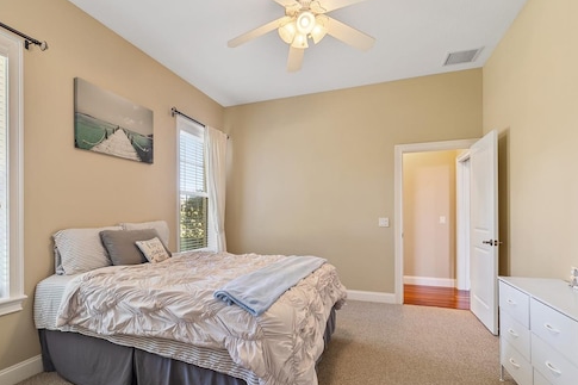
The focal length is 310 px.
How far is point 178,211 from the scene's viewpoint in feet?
12.5

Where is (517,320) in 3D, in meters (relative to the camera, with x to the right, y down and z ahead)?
(1.42, 0.81, 2.02)

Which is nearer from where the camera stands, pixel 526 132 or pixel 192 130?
pixel 526 132

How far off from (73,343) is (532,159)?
3838 millimetres

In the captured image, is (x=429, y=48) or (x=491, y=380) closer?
(x=491, y=380)

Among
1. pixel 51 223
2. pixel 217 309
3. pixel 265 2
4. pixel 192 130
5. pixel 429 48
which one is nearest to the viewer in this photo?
pixel 217 309

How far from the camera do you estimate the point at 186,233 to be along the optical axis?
13.4 ft

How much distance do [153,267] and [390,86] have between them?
12.2ft

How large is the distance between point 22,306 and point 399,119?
4.42 meters

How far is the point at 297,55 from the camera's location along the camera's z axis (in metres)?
2.85

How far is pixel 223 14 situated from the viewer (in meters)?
2.85

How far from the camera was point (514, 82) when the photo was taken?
319 cm

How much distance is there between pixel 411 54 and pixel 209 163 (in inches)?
111

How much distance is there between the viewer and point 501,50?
138 inches

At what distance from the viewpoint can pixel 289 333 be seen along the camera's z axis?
1.52 meters

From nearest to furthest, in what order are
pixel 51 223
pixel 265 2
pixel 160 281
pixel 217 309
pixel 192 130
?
pixel 217 309, pixel 160 281, pixel 51 223, pixel 265 2, pixel 192 130

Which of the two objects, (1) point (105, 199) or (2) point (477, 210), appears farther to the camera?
(2) point (477, 210)

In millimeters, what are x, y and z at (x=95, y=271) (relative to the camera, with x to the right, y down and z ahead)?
(-1377, 563, 2090)

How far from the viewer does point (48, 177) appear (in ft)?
7.54

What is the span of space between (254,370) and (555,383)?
4.89 feet

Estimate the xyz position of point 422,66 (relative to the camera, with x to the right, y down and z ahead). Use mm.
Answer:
(1566, -1482, 4003)

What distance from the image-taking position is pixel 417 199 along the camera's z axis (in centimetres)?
549

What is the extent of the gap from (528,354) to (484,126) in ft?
9.56
